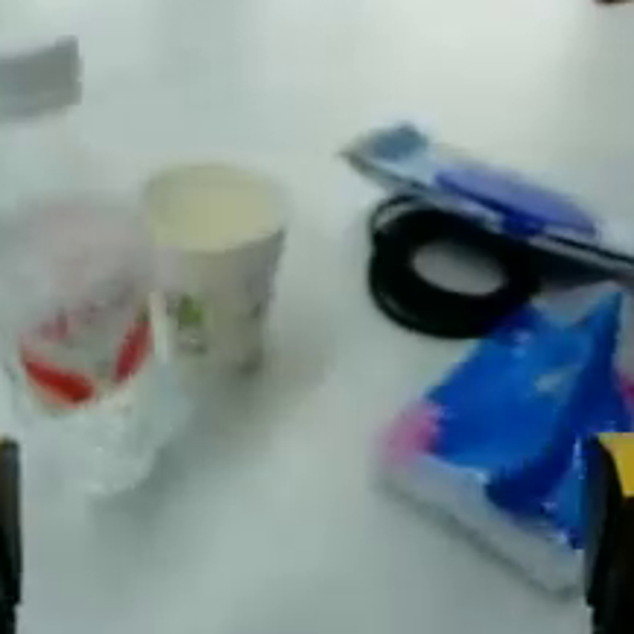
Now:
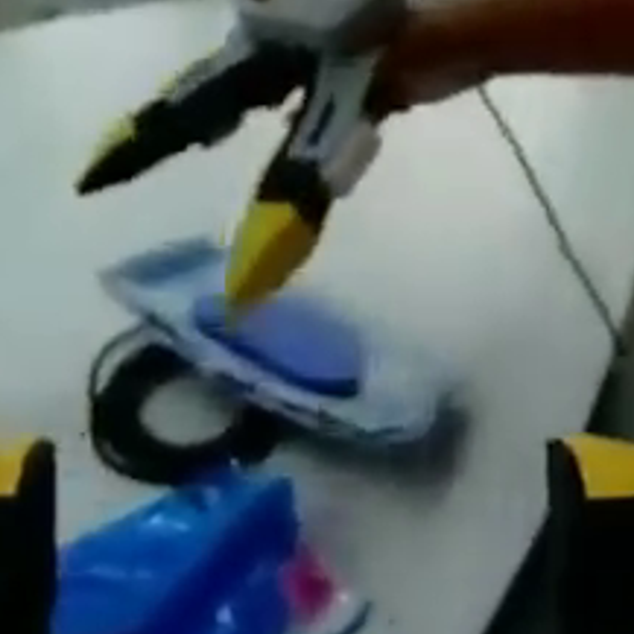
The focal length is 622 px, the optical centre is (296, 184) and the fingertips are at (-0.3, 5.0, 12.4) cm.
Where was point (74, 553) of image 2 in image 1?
[441, 398]
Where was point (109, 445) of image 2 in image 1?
[398, 306]
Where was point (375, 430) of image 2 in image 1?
out of view
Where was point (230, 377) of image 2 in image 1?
[513, 224]
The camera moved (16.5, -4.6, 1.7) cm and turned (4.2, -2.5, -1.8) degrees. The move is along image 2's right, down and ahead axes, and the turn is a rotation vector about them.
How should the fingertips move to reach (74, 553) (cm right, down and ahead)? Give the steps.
Match in image 1: (441, 398)
Lens distortion: too large to triangulate
Estimated depth ≈ 22.4 cm
Right of the camera ≈ -9.7 cm
Down from the camera ≈ 16.2 cm
Offset = (right, down, depth) - fingertips = (-9.7, 16.2, 22.4) - (-0.3, 5.0, 12.4) = (-9.4, 11.2, 10.0) cm
Between the fingers? no
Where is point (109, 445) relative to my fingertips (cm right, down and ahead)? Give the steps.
Match in image 1: (398, 306)
Lens distortion: too large to triangulate
Estimated depth ≈ 29.3 cm
Right of the camera ≈ -9.7 cm
Down from the camera ≈ 13.6 cm
Offset = (right, down, depth) - fingertips = (-9.7, 13.6, 29.3) - (-0.3, 5.0, 12.4) = (-9.4, 8.6, 16.9) cm
Between the fingers? no
